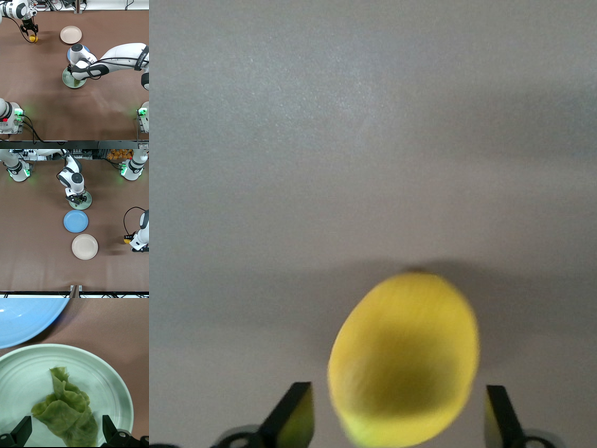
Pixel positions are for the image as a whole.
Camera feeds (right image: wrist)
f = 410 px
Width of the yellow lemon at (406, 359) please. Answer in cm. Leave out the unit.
7.2
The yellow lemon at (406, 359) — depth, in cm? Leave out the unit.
17.9
